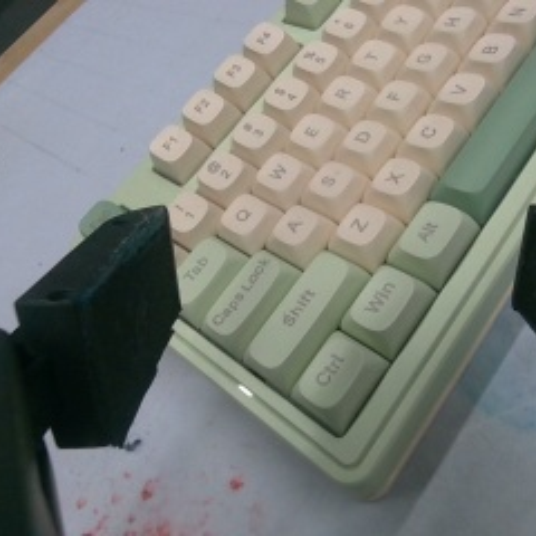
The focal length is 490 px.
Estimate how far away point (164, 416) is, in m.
0.169
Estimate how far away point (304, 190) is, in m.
0.158
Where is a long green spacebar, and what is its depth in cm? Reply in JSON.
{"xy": [470, 188], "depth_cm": 13.7}
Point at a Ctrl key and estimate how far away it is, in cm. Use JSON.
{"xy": [347, 369], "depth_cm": 12.4}
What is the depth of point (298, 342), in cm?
13.1
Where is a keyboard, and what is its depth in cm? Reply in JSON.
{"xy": [396, 117], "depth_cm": 15.9}
